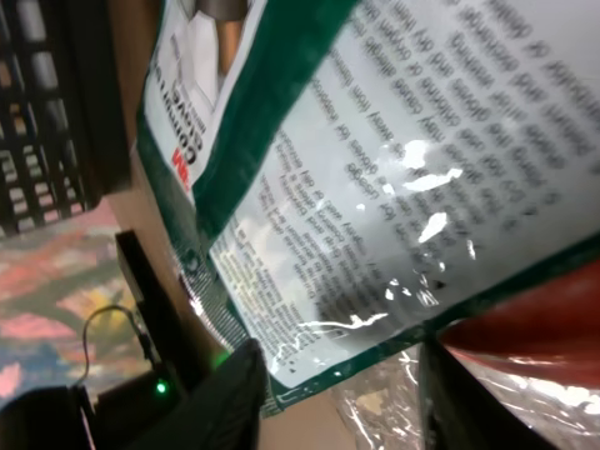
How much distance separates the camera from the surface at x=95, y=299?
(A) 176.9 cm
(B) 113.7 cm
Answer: B
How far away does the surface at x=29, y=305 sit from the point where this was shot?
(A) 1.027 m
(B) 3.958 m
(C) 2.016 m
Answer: A
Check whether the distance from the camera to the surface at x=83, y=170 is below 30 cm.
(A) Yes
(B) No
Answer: B
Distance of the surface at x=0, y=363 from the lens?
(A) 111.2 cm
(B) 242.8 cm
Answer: A
